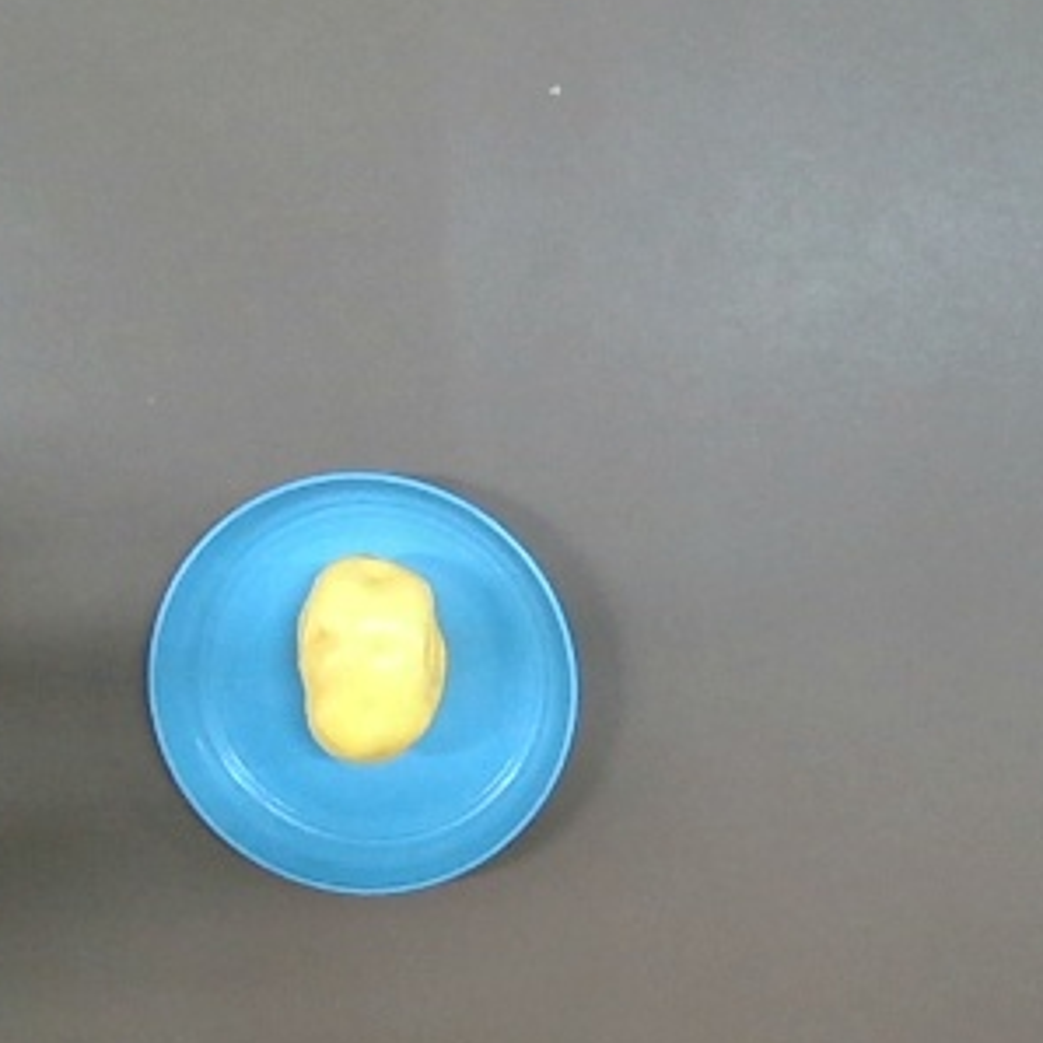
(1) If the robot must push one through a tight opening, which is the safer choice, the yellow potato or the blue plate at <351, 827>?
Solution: The yellow potato.
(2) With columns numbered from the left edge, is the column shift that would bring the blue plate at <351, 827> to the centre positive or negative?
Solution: Positive.
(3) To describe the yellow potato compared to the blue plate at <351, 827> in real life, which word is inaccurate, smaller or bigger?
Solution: Bigger.
